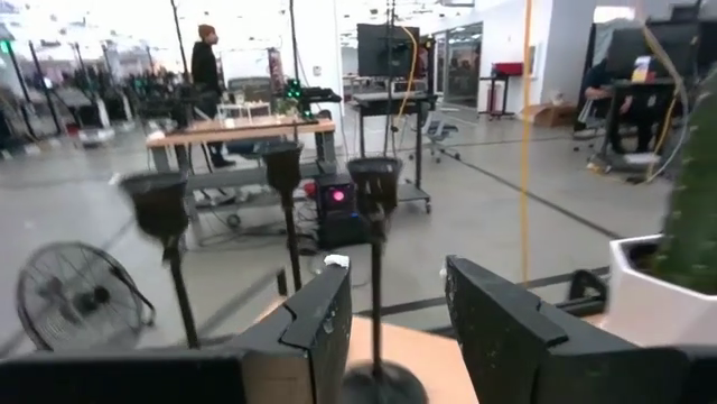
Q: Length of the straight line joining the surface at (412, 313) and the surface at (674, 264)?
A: approx. 1.60m
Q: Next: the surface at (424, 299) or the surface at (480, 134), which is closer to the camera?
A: the surface at (424, 299)
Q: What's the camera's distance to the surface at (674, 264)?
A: approx. 0.40m
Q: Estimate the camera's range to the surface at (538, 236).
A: approx. 2.72m
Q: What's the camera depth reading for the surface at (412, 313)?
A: approx. 1.91m
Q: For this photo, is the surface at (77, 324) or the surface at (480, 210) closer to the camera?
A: the surface at (77, 324)
